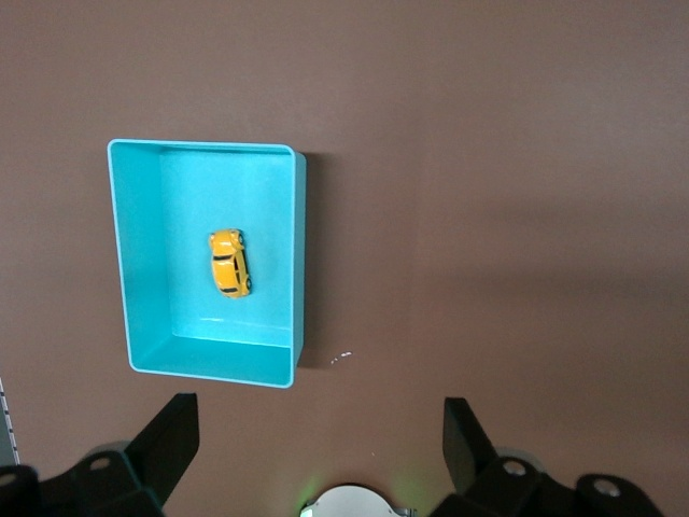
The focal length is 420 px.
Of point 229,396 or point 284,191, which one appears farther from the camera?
point 229,396

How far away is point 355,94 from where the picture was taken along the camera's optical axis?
1.848 ft

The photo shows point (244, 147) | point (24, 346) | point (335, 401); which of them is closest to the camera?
point (244, 147)

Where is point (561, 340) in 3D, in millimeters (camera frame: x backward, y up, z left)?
(-613, -115, -315)

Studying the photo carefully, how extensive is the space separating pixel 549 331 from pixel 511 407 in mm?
137

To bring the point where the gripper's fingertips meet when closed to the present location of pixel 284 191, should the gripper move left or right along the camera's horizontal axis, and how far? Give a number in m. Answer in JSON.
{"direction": "left", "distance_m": 0.081}

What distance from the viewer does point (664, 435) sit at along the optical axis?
62.9 cm

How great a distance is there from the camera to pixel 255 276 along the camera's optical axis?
0.65m

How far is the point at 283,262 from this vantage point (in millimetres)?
634

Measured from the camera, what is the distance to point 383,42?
54.4 centimetres

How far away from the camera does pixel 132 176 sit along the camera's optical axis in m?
0.56

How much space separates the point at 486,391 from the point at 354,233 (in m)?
0.32

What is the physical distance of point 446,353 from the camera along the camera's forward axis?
2.096 feet

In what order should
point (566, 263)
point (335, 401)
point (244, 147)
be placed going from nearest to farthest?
point (244, 147)
point (566, 263)
point (335, 401)

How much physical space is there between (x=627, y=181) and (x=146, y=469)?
63.2 centimetres

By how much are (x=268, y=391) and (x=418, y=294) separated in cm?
29.7

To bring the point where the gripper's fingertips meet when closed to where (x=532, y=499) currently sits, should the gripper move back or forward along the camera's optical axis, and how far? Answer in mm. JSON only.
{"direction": "back", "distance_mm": 69}

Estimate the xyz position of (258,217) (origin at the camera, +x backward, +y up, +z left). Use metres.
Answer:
(-0.621, 0.069, 0.132)

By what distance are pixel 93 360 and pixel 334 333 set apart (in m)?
0.43

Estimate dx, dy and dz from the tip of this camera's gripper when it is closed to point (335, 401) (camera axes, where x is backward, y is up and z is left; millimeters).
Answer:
(-517, -163, 10)

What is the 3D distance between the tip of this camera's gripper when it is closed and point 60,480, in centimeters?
8.6

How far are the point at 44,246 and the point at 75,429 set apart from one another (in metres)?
0.34

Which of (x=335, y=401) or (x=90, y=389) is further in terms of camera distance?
(x=90, y=389)

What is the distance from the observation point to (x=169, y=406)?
0.458 ft

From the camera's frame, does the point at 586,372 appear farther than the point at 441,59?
Yes

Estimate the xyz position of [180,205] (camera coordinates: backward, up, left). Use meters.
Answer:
(-0.629, 0.088, 0.253)

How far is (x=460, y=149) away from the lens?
0.56m
